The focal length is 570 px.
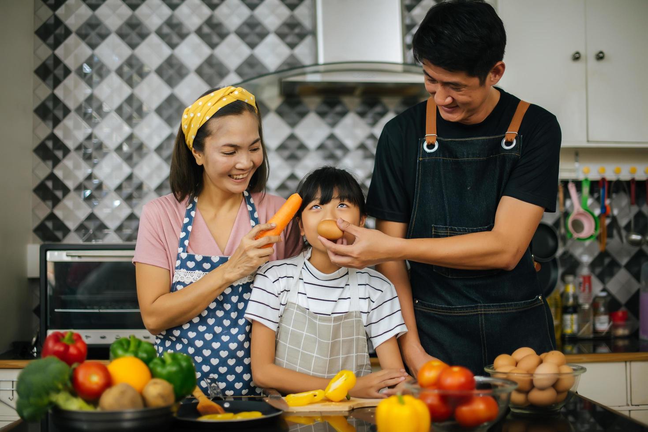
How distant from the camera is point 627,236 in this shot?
3.03 m

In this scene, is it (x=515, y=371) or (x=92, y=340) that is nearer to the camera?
(x=515, y=371)

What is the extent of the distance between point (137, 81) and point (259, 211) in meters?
1.63

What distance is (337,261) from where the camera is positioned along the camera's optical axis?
1.37 m

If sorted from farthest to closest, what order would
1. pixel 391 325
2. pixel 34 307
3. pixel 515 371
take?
pixel 34 307, pixel 391 325, pixel 515 371

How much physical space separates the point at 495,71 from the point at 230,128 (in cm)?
69

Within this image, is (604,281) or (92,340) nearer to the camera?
(92,340)

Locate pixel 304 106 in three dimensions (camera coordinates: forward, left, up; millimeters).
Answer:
(2988, 103, 570)

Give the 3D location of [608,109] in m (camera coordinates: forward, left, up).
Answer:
(2.75, -1.36, 0.51)

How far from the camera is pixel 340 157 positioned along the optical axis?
9.87ft

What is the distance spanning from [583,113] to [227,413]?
2.37m

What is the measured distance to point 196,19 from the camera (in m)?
2.96

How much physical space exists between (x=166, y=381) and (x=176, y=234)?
0.71 metres

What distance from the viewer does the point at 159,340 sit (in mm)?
1531

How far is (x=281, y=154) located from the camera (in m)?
2.98

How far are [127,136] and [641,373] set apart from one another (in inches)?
104

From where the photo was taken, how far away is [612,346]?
8.65 feet

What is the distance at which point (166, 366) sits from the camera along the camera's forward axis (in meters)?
0.91

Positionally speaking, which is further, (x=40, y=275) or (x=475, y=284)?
(x=40, y=275)

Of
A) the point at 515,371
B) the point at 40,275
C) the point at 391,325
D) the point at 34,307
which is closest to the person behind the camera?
the point at 515,371

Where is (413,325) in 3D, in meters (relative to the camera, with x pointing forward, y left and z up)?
(1.55, -0.24, -0.30)

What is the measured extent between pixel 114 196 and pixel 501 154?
208 cm

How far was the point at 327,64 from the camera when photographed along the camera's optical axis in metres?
2.42
